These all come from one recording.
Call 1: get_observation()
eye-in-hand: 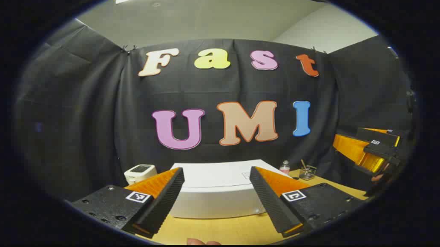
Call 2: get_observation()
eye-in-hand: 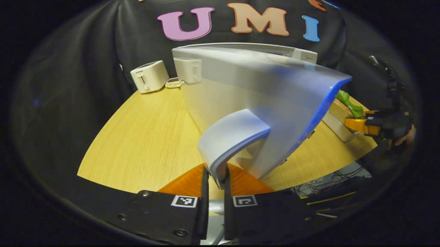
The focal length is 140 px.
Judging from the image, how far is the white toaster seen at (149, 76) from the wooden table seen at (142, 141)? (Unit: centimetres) Roughly 38.5 cm
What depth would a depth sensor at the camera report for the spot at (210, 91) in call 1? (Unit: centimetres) Roughly 66.1 cm
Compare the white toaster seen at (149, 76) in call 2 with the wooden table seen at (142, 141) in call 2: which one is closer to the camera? The wooden table
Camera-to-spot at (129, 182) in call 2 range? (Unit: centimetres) Roughly 22.8 cm
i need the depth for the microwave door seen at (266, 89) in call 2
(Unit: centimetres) Roughly 8.4 cm
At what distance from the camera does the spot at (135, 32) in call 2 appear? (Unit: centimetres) Roughly 48.3 cm
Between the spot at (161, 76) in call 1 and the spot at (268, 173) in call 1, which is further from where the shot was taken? The spot at (161, 76) in call 1
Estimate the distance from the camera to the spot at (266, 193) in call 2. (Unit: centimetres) Roughly 7.9 cm
